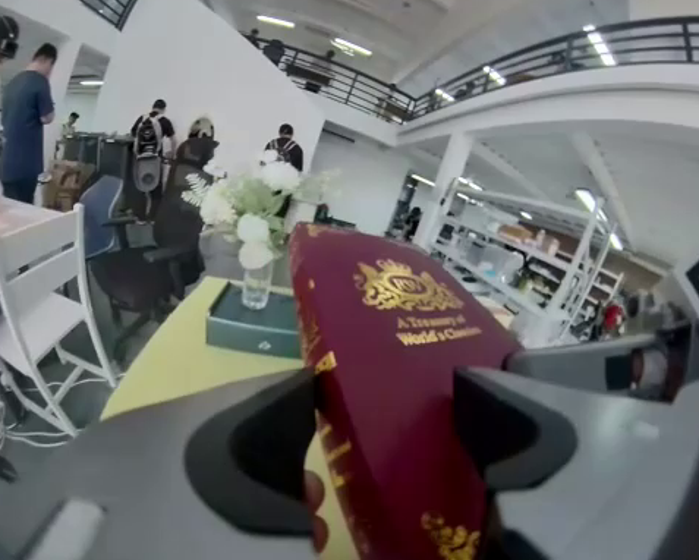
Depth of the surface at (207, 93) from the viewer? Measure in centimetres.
~228.9 centimetres
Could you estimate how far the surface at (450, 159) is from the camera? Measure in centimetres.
~257.5 centimetres
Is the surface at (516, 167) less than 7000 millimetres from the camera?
yes
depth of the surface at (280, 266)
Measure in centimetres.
~261.5 centimetres
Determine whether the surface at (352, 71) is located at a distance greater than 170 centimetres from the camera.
yes
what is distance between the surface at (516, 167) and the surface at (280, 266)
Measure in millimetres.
~4527 millimetres
